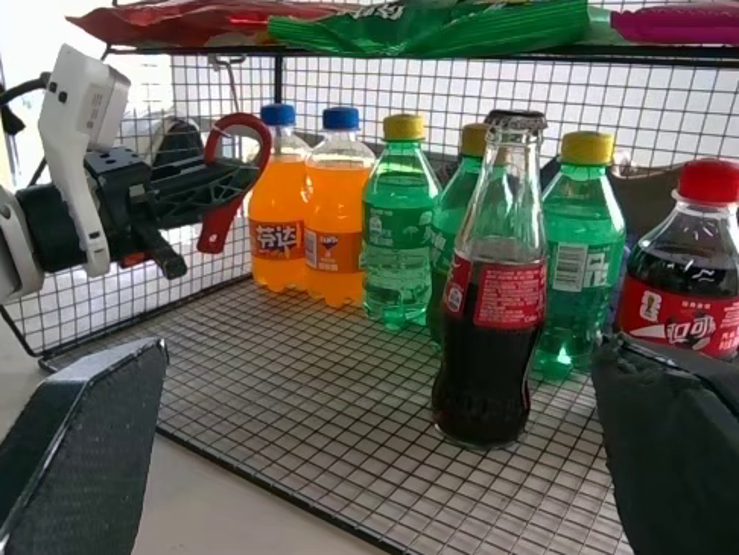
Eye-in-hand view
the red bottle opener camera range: 37.4 cm
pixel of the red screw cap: (713, 181)
